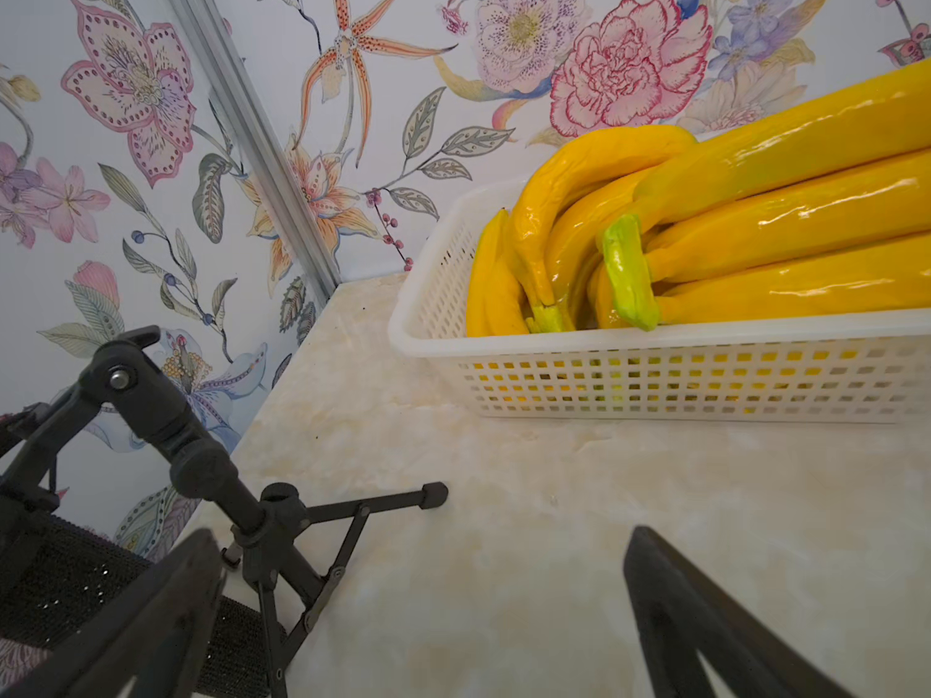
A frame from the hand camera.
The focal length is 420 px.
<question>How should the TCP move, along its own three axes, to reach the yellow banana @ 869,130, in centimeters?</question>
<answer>Go 20.2 centimeters to the right, 7.4 centimeters up and 14.1 centimeters forward.</answer>
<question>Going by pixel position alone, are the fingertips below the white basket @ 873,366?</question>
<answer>Yes.</answer>
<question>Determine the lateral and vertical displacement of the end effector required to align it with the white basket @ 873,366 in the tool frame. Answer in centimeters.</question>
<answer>To line the gripper up with the white basket @ 873,366 in its own frame, it should move 21.8 centimeters to the right and 2.3 centimeters down.</answer>
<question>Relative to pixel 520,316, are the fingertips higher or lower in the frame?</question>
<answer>In the frame, the fingertips appear lower than pixel 520,316.</answer>
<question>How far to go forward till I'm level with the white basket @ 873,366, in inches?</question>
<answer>It's 4.2 inches.</answer>
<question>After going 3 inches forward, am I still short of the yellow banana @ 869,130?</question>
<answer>yes</answer>
